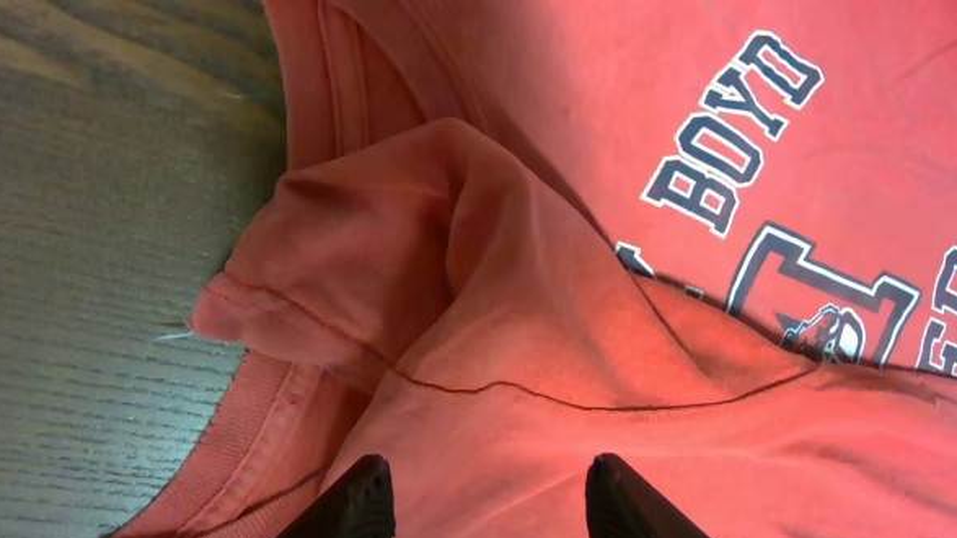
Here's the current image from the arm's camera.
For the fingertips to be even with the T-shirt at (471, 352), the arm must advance 60 millimetres.
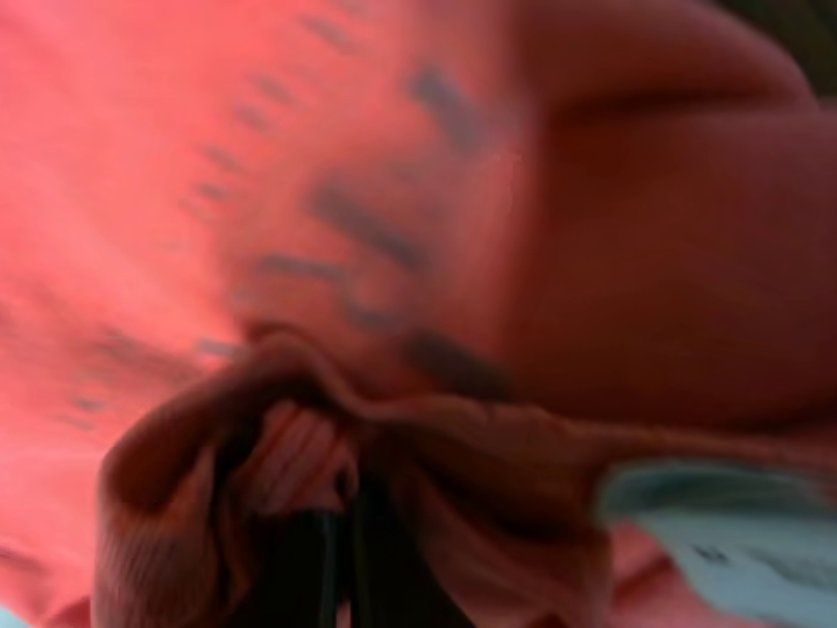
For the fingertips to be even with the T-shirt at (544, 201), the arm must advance 17 millimetres.
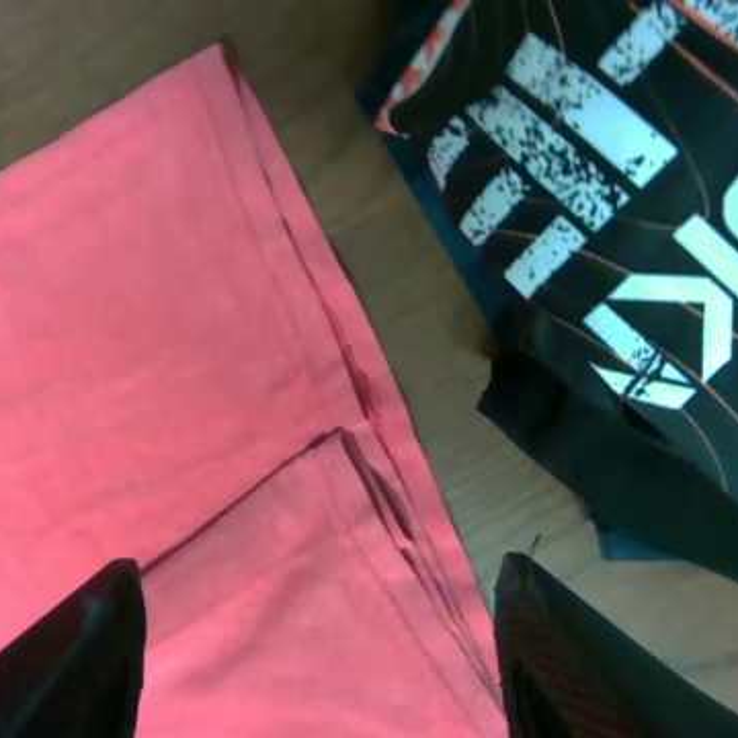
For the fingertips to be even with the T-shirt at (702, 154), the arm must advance 89 millimetres.
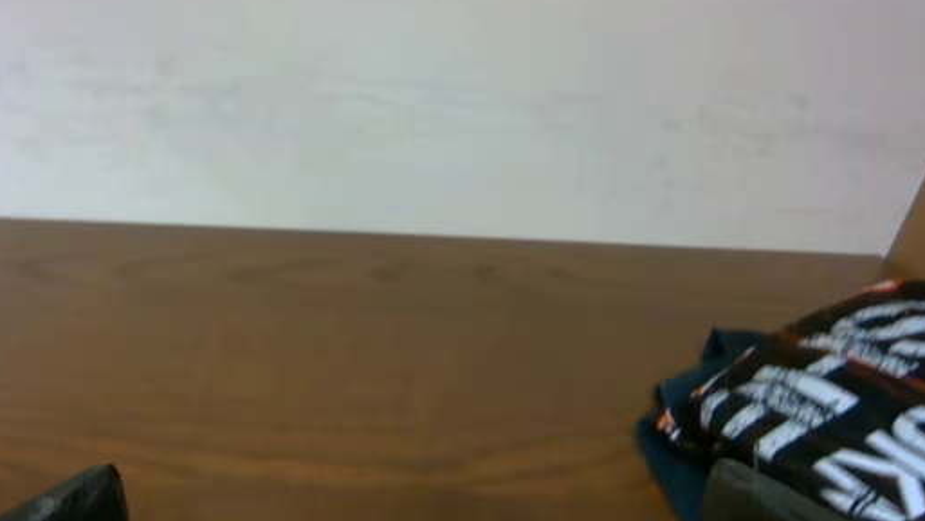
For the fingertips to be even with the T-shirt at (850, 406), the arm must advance 140 millimetres.
